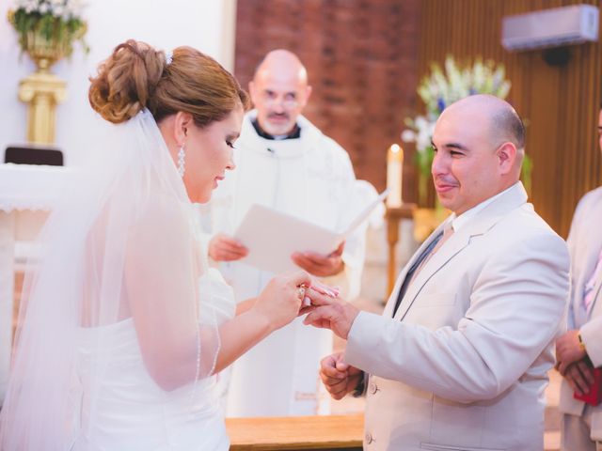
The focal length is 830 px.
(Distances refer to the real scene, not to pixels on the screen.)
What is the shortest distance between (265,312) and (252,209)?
1.21 meters

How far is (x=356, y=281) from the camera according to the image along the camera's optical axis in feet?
14.1

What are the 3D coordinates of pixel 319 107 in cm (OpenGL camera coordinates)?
(20, 130, -916)

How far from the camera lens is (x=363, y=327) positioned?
2.30 m

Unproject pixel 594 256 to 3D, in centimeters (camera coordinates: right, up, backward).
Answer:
(113, -12, -320)

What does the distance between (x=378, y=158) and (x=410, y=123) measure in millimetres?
622

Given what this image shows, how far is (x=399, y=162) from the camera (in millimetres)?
5836

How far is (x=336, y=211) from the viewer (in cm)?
430

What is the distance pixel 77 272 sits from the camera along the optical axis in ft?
6.91

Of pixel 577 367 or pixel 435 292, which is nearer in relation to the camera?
pixel 435 292

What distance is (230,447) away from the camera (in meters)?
2.95

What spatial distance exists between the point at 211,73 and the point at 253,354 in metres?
2.25

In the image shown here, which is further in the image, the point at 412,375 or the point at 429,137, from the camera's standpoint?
the point at 429,137

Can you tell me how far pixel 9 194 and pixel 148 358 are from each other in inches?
47.6

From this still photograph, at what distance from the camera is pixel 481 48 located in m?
8.84

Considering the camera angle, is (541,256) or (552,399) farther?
(552,399)

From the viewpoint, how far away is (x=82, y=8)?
295 inches

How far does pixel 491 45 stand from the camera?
28.5ft

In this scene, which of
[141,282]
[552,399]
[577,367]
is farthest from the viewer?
[552,399]

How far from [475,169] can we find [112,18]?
21.1ft

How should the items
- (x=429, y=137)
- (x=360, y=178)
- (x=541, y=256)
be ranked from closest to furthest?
(x=541, y=256), (x=429, y=137), (x=360, y=178)

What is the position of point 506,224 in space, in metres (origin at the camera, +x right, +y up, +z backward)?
(0.60, 0.00, -2.43)

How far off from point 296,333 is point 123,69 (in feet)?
7.54
